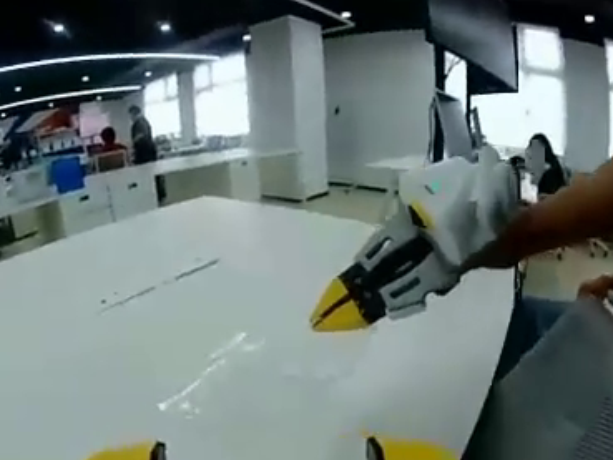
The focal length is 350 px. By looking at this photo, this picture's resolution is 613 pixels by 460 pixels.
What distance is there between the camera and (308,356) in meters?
0.434

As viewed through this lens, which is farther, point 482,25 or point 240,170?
point 240,170

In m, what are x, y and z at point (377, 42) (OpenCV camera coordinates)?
(1.146, -2.861, 4.726)

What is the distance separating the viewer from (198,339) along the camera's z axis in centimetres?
46.7

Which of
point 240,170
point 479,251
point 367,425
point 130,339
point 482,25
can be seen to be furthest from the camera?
point 240,170

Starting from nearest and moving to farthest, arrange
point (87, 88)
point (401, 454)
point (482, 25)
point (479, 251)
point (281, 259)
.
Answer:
point (401, 454) → point (479, 251) → point (281, 259) → point (482, 25) → point (87, 88)

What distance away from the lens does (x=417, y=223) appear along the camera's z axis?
0.244 metres

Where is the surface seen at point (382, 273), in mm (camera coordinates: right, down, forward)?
(66, 36, 297)

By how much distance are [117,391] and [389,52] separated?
17.714 feet

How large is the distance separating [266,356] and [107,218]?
2.339 m

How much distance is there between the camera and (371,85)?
4.949m

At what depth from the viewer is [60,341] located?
0.435 m

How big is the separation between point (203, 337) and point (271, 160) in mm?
4095

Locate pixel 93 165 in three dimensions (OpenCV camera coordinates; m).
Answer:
(-2.446, -0.845, 3.543)

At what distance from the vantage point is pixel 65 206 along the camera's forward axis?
6.599ft

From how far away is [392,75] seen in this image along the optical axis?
473.8 centimetres

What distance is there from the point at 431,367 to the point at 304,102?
4589mm

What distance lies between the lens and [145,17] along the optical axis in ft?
12.907

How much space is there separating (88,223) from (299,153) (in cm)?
289.6

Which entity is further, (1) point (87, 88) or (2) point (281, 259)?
(1) point (87, 88)

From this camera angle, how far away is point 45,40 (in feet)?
11.366

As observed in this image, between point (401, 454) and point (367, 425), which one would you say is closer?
point (401, 454)

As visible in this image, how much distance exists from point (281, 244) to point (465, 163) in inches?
25.86
